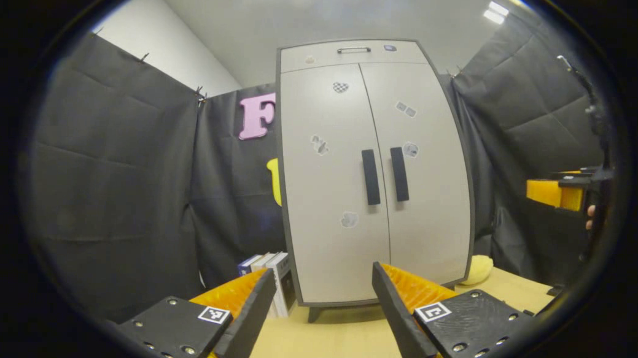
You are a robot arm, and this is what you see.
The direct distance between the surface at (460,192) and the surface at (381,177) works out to 218 mm.
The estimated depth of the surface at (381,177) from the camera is 478 mm.
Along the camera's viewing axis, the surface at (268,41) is 1739 mm out.
